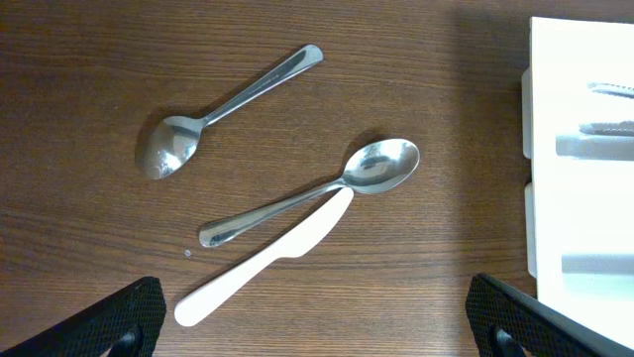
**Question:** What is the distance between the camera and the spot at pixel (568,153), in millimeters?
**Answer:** 289mm

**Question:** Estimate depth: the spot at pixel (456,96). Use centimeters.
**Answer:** 29.3cm

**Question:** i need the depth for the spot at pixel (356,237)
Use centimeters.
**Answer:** 27.5cm

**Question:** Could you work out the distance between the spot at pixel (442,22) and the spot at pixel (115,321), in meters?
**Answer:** 0.333m

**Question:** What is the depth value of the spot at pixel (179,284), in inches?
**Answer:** 10.4in

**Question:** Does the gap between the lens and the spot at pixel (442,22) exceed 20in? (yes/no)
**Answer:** No

